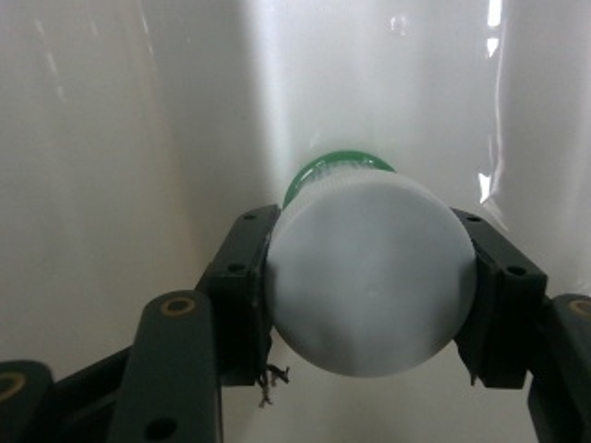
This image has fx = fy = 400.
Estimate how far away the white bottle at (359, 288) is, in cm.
7.9
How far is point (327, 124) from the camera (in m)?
0.131
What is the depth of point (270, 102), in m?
0.128
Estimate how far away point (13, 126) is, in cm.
13.1
